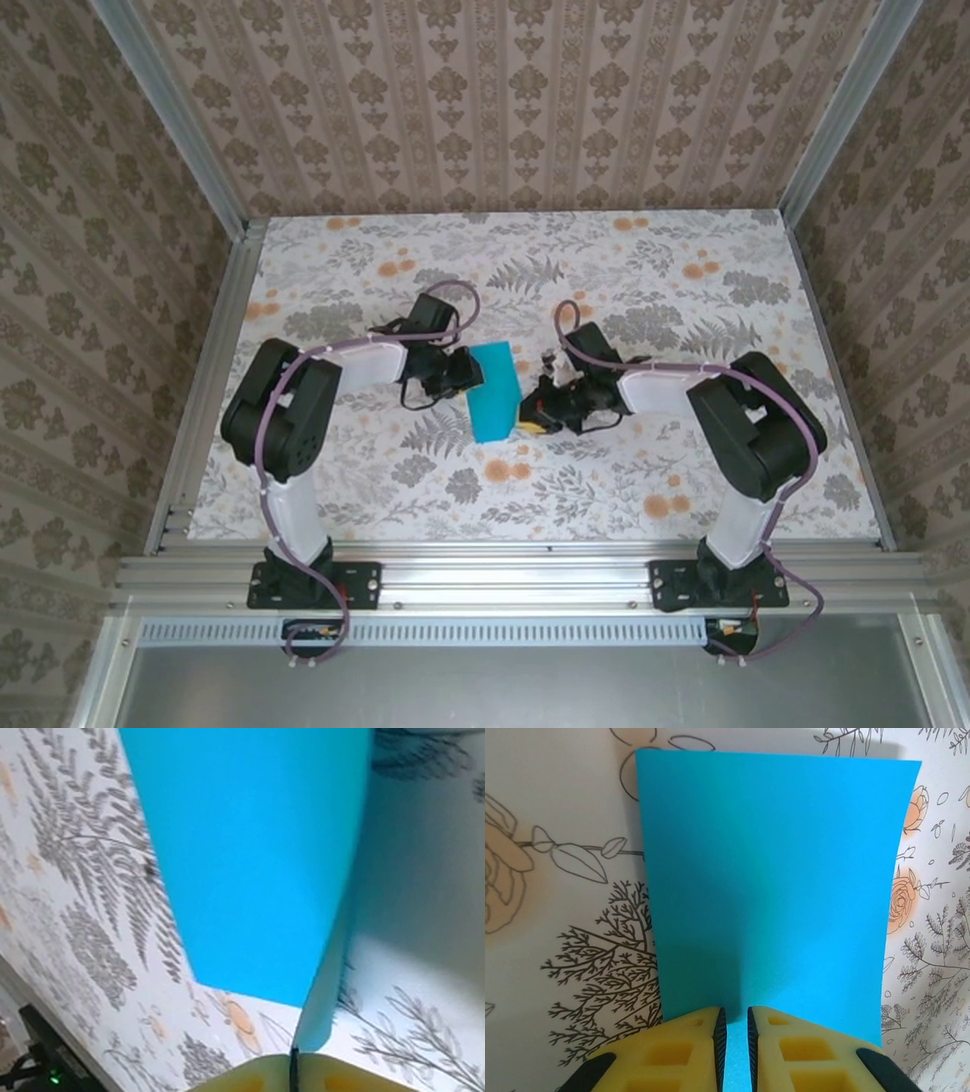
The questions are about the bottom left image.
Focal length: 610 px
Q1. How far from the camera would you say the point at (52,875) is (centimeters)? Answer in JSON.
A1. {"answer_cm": 27}

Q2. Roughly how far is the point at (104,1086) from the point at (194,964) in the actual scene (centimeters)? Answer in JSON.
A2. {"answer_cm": 27}

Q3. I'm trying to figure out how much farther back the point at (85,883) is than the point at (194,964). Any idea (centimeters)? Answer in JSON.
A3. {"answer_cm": 6}

